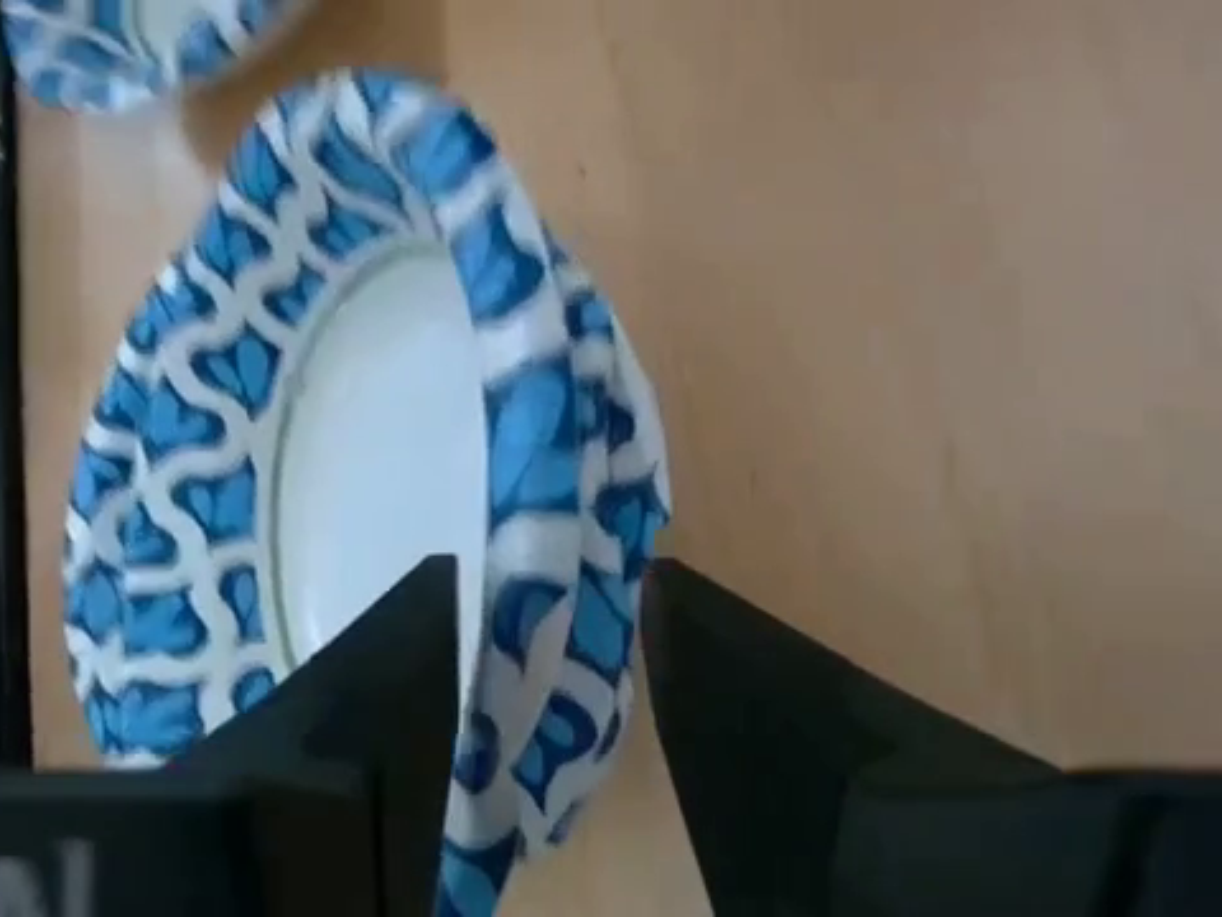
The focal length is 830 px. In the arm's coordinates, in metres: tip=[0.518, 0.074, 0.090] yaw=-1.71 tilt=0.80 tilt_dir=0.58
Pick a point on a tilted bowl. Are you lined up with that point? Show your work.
Tilted bowl: at (556, 548)
Spot straight below the gripper: (572, 600)
Gap right in the image: about 0.004 m
Gap up in the image: about 0.005 m
Image right, in the arm's axes = (cos(yaw), sin(yaw)) = (cos(-1.71), sin(-1.71)) = (-0.139, -0.990)
Image up, in the arm's axes = (-sin(yaw), cos(yaw)) = (0.990, -0.139)
Move = gap right * image right + gap up * image up = 0.004 * (-0.139, -0.990) + 0.005 * (0.990, -0.139) = (0.004, -0.005) m
New position = tip + move = (0.518, 0.074) + (0.004, -0.005) = (0.522, 0.069) m
Distance to move = sqrt(0.004^2 + (-0.005)^2) = 0.006 m
Lined up (within 0.02 m)? 0.006 < 0.02, so yes
